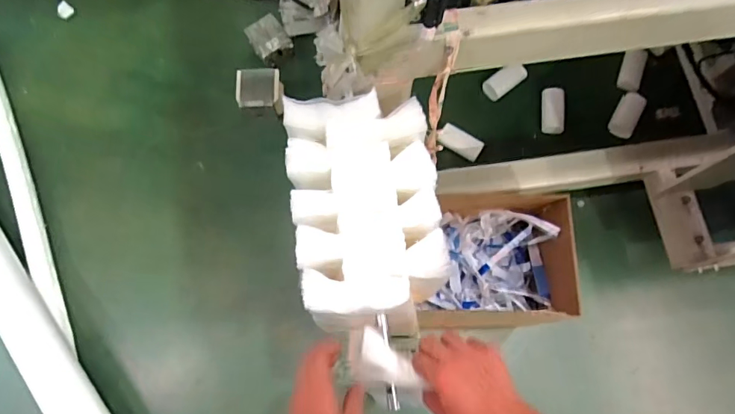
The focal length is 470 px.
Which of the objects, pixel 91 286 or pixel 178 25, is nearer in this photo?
pixel 91 286

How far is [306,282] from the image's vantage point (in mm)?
559

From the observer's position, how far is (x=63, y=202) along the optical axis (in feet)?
4.486

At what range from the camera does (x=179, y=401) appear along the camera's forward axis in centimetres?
124.3

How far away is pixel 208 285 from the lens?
4.443 feet

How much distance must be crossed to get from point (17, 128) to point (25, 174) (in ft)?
0.513

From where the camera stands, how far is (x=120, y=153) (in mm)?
1391

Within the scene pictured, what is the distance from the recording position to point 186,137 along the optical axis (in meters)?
1.438

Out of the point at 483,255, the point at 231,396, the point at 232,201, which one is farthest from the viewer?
the point at 232,201

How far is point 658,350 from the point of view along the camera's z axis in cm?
141.1

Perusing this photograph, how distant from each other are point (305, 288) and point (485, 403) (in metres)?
0.232

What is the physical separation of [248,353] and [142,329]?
0.291 m

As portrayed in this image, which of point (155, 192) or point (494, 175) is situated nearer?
point (494, 175)

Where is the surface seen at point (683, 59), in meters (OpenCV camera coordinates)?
(0.902, -0.421, 1.348)

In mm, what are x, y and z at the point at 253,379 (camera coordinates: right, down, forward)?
(-315, 477, 1309)

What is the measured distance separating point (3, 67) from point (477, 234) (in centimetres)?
154.5

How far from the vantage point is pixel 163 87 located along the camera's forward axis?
1.442m

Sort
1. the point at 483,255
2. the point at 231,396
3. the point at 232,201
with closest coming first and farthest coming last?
1. the point at 483,255
2. the point at 231,396
3. the point at 232,201

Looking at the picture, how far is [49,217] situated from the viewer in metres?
1.359

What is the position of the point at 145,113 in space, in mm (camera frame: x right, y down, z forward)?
(-670, -280, 1425)

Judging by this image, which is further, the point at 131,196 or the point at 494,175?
the point at 131,196

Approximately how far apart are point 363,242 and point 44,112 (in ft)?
4.431

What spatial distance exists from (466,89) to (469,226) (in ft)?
1.921
